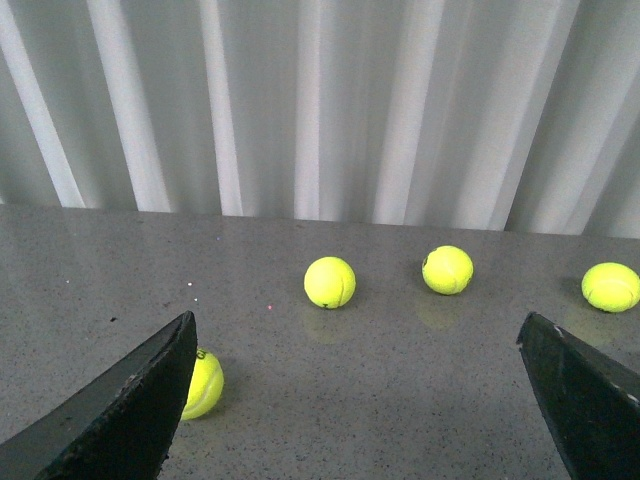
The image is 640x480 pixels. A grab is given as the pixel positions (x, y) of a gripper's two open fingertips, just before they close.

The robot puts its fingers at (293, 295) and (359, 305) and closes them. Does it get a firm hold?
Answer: No

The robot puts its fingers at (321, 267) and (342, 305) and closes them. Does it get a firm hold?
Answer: Yes

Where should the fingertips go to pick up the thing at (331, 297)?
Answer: [[298, 279], [361, 288]]

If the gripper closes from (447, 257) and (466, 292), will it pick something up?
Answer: Yes

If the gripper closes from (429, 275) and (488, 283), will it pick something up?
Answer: No

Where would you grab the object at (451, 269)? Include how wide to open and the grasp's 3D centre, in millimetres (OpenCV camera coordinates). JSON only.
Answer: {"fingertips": [[418, 269], [476, 276]], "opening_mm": 80, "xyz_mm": [181, 38, 564]}

